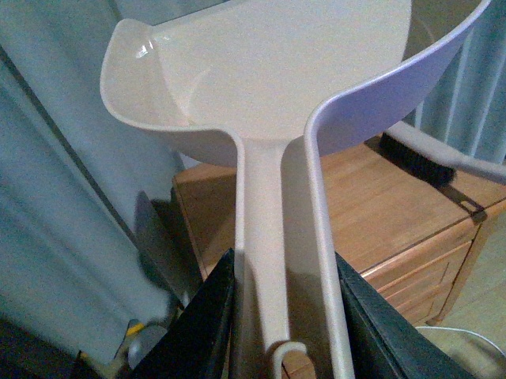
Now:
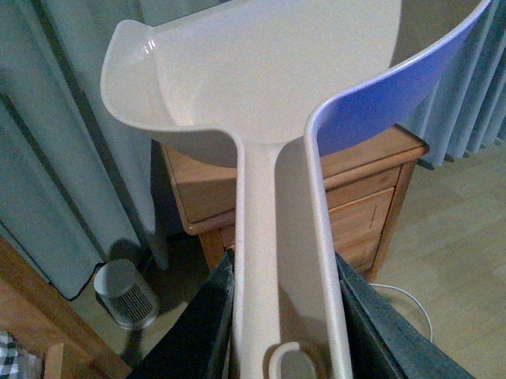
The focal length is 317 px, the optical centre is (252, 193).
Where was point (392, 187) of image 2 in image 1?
[469, 241]
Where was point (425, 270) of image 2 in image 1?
[501, 305]
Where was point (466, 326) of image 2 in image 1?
out of view
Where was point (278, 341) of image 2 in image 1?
moved
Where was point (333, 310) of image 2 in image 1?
on the gripper
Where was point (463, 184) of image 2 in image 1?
out of view
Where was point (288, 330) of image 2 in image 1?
moved
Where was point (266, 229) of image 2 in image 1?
moved
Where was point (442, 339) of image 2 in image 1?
out of view
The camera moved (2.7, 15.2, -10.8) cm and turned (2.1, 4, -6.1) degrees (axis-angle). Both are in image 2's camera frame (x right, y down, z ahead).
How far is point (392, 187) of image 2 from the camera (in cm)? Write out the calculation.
Same point in image 1: (469, 241)
Lens distortion: small
Without the rotation = (469, 241) rotated by (-2.1, -4, 6.1) degrees = (433, 272)
Parallax in y = 272 - 187 = 85 px
Pixels from centre = 272 - 193 = 79 px
Depth = (focal length * move down - pixels from centre * move ahead) / parallax = (317 * 15.2 - 79 * (-10.8)) / 85 = (4818.4 - (-853.2)) / 85 = 5671.6 / 85 = 66.7 cm
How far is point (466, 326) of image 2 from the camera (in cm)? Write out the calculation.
Same point in image 1: out of view, so can't triangulate
Depth by eye ≈ 80.2 cm
